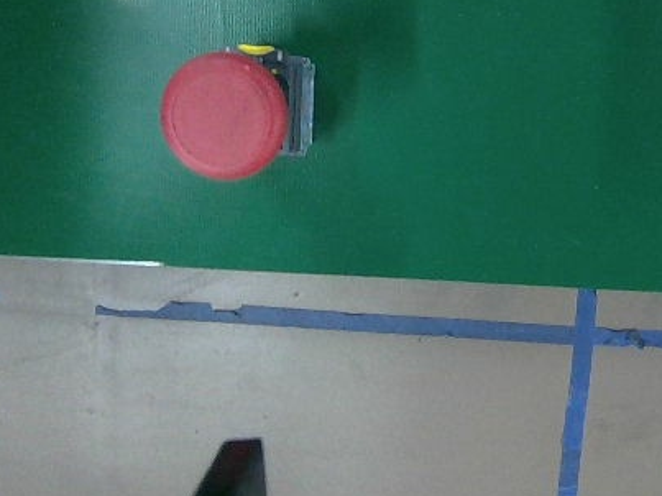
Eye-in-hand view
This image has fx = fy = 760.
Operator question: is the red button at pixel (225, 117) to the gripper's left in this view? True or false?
true
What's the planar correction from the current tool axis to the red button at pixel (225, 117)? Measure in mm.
left by 77 mm and up by 67 mm
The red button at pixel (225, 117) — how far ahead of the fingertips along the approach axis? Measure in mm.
83 mm
